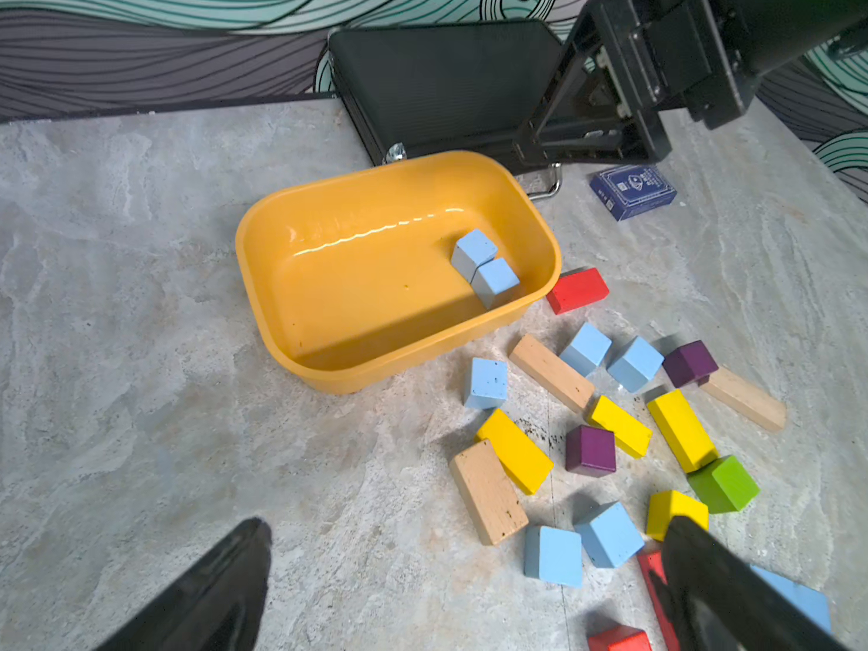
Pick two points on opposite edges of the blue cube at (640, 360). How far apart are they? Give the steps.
Actual size ≈ 4.1 cm
Opposite edges: (620, 383), (652, 347)
Apparent size = sqrt((652 - 620)^2 + (383 - 347)^2) = 48 px
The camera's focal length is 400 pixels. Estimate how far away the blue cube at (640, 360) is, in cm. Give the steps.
Depth = focal length * actual size / apparent size = 400 * 4.1 / 48 = 34.2 cm
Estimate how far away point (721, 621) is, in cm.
7.4
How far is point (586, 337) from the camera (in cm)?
34.9
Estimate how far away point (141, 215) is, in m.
0.362
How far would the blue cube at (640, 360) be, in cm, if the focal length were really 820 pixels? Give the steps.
Depth = focal length * actual size / apparent size = 820 * 4.1 / 48 = 70.0 cm
